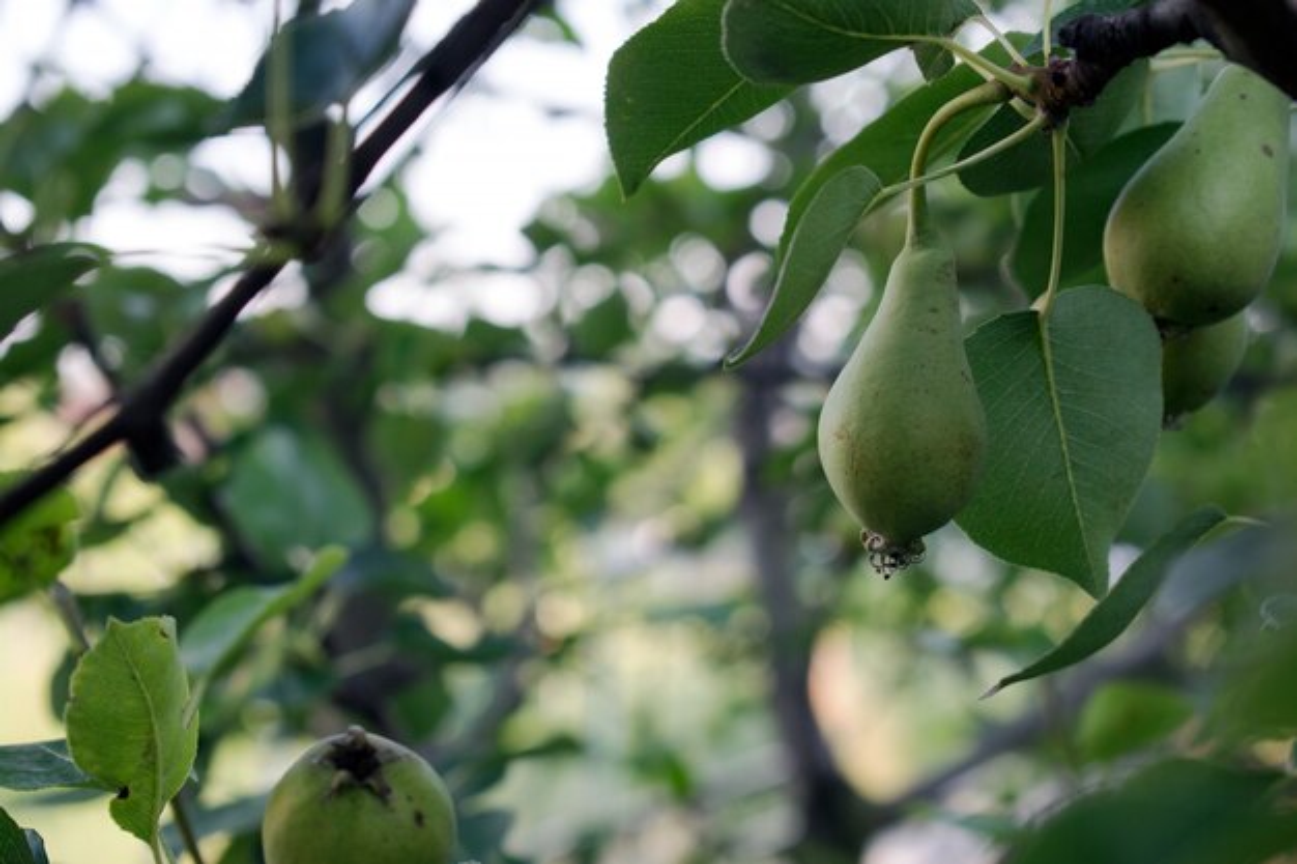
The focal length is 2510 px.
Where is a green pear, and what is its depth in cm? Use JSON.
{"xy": [906, 413], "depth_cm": 53.8}
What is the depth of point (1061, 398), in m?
0.591
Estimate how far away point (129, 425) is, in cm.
63.6
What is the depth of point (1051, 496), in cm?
59.3
